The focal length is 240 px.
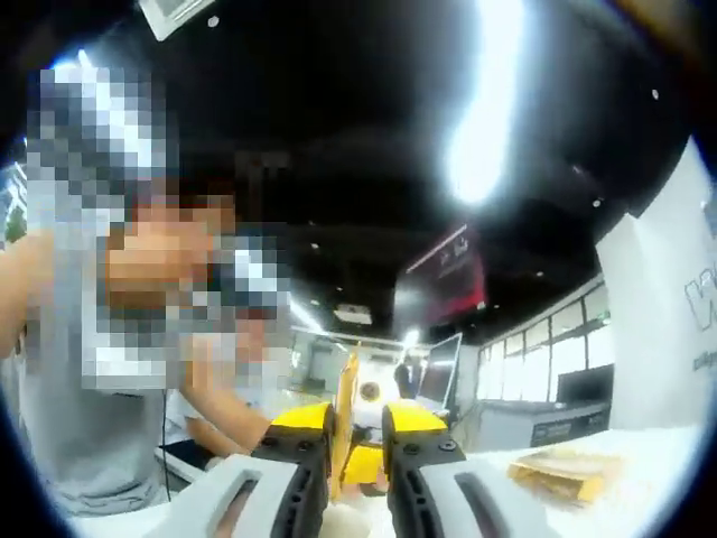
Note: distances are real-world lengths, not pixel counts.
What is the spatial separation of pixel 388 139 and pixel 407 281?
138.6 cm

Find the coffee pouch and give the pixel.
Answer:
(345, 409)

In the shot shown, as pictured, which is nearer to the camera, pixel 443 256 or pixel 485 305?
pixel 485 305

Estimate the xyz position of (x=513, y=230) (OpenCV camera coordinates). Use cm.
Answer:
(170.1, -68.0, 214.8)

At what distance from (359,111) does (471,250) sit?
1.578 m

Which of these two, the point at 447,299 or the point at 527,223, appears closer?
the point at 447,299

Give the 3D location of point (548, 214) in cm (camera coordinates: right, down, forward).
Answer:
(201.1, -82.4, 181.8)

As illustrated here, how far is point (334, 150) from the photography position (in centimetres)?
183.0

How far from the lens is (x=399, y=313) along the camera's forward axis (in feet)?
3.467

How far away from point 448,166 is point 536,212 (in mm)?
1097

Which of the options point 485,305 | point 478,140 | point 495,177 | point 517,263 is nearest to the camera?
point 485,305

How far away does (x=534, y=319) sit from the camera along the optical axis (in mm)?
3647

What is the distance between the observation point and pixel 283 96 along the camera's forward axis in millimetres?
1357

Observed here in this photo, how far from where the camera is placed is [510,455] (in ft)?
1.453

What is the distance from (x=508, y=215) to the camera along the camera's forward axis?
202.0cm

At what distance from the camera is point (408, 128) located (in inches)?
60.85

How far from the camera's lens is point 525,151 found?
137.5 cm
